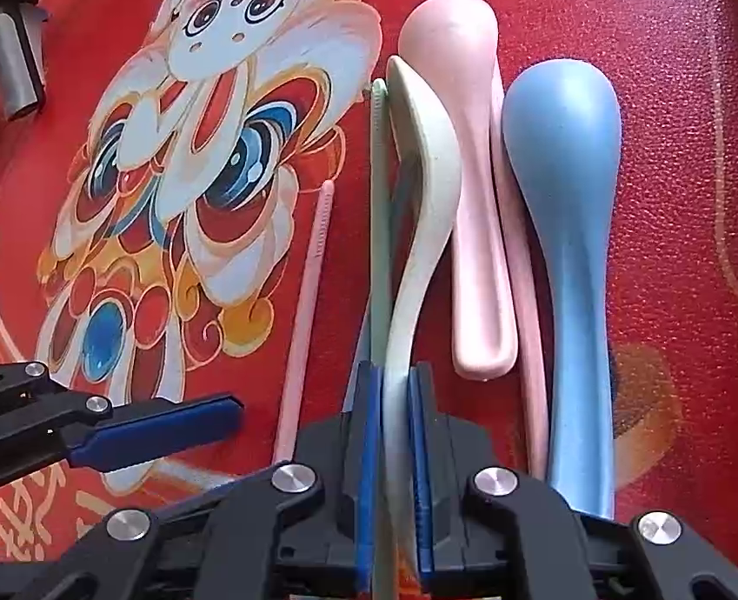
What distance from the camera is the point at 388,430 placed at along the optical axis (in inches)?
4.41

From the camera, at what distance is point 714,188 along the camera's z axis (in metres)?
0.127

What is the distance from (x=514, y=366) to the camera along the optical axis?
0.143 metres

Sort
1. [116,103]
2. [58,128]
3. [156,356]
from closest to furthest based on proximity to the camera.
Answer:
[156,356] < [116,103] < [58,128]

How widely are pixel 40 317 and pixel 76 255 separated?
46 millimetres

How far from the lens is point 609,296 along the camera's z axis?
0.446 ft

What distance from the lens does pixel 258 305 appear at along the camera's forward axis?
192 mm

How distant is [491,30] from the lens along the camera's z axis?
0.540 feet

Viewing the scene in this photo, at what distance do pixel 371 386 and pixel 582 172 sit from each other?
80 millimetres

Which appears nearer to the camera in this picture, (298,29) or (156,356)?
(156,356)

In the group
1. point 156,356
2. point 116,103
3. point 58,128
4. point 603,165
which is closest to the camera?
point 603,165

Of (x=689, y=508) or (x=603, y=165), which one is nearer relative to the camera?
(x=689, y=508)

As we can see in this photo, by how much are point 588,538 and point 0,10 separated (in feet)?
1.654

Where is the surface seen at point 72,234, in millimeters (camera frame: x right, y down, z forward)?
(-172, -34, 275)

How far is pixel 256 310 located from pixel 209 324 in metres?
0.024

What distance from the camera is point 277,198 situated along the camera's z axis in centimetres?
20.3

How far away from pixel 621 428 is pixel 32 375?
0.165 m

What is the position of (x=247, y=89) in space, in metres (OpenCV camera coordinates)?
(-0.058, -0.098, 0.234)

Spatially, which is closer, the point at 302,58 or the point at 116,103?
the point at 302,58

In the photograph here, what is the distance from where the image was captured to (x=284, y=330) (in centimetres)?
18.4

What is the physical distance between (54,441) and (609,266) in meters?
0.159

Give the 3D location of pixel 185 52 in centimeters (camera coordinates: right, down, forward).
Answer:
(-10.9, -14.1, 27.4)

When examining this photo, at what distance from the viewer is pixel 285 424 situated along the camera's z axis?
0.173m
